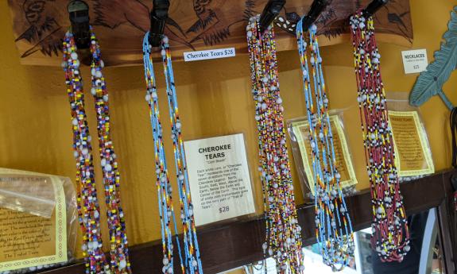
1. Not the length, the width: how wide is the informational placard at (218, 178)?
Around 9.9 centimeters across.
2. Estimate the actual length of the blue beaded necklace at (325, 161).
40.8 centimeters, roughly.
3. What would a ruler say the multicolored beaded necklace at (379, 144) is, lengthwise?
Around 41.9 centimeters long.
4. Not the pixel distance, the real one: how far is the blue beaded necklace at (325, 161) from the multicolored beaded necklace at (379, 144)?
10.2 centimeters
